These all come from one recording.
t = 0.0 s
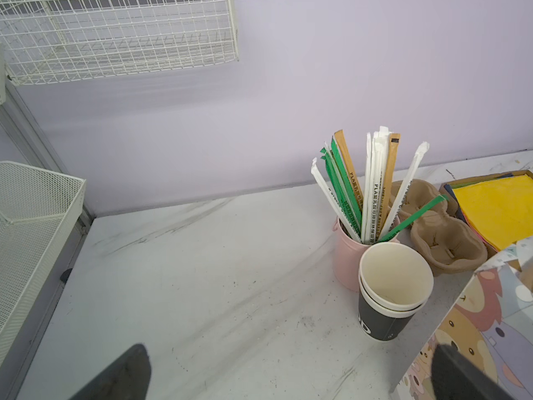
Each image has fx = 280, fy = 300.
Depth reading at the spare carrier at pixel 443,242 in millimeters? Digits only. 488
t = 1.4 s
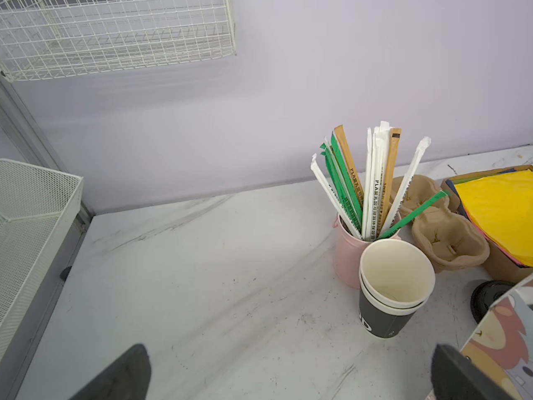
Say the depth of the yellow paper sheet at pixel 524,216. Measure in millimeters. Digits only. 456
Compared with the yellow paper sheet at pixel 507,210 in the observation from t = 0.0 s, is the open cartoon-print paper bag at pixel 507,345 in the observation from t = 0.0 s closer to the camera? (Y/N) Y
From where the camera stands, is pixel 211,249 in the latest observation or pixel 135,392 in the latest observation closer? pixel 135,392 in the latest observation
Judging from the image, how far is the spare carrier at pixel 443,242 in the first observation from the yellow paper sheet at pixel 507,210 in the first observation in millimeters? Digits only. 135
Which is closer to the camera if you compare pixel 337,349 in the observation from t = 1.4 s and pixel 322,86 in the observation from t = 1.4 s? pixel 337,349 in the observation from t = 1.4 s
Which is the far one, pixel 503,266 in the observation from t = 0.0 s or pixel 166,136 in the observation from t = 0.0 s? pixel 166,136 in the observation from t = 0.0 s
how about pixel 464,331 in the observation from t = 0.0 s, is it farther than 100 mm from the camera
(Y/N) Y
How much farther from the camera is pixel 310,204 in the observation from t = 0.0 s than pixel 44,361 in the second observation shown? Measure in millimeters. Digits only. 180
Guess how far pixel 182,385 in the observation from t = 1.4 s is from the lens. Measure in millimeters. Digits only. 391
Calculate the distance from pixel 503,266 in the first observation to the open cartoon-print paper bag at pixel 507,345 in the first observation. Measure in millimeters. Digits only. 47
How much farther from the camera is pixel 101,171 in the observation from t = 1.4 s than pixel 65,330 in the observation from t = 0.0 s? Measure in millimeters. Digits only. 156
